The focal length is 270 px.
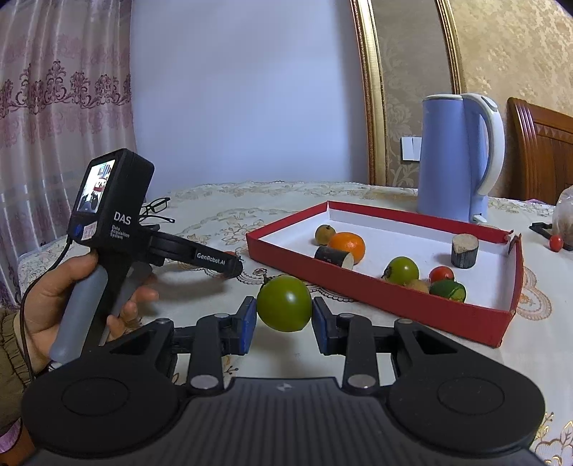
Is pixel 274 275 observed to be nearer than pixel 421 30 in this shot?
Yes

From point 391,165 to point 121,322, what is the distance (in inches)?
38.64

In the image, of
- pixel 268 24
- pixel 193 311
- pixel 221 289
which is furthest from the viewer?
pixel 268 24

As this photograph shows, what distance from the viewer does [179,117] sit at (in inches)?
46.79

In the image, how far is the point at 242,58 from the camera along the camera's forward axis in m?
1.008

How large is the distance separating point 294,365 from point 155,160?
1.441 meters

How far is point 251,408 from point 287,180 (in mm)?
1152

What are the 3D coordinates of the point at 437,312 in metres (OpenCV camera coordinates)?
(0.122, 0.058, 0.183)

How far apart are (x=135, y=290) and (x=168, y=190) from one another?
1286 millimetres

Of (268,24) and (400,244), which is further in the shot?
(268,24)

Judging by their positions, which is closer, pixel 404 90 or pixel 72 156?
pixel 404 90

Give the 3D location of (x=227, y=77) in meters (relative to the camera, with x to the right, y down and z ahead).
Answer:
(-0.259, -0.746, 1.058)

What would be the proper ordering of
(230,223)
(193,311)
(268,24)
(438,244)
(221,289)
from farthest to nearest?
(268,24) > (230,223) > (438,244) > (221,289) > (193,311)

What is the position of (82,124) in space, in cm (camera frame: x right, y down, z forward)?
(-101.0, -57.8, 96.6)

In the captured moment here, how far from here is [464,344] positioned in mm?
167

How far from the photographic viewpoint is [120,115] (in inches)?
47.15

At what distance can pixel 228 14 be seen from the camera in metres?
0.925

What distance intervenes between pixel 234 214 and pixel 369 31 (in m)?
0.854

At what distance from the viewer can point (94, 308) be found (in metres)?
0.174

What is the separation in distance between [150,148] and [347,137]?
3.435ft

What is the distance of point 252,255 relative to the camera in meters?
0.353

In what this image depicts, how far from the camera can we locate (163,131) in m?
1.240

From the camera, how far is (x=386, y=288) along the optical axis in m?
0.213
